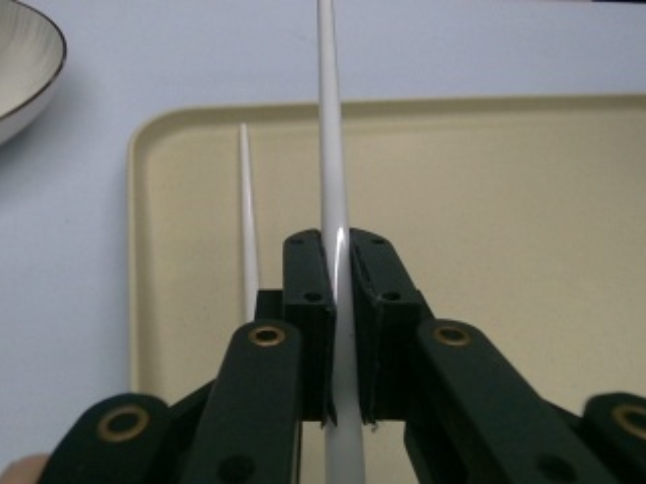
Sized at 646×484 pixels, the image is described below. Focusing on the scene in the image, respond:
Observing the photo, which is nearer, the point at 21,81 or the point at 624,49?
the point at 21,81

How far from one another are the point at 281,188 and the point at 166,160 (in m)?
0.060

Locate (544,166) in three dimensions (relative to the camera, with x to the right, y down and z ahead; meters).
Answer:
(0.129, -0.044, 0.267)

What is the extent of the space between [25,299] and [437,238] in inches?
6.90

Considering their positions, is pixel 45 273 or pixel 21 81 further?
pixel 21 81

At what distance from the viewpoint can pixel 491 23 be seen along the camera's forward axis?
424 mm

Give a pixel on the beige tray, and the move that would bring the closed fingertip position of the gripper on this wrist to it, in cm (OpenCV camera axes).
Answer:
(515, 202), offset (10.1, -2.8, 12.5)

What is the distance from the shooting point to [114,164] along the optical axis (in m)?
0.210

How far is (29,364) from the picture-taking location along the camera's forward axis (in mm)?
139

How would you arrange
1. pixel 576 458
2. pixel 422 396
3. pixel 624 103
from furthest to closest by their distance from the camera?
pixel 624 103, pixel 422 396, pixel 576 458

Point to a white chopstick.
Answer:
(326,132)

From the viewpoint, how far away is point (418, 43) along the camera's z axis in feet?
1.199

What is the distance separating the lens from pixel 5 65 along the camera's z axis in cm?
23.2

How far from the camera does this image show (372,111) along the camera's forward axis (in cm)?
26.5

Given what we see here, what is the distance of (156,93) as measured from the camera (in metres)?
0.258

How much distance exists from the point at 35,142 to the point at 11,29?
0.264 ft

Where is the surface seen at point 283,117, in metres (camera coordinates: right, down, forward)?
(-0.023, -0.070, 0.247)

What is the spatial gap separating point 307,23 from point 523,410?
36.6 centimetres

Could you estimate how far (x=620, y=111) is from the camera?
12.82 inches
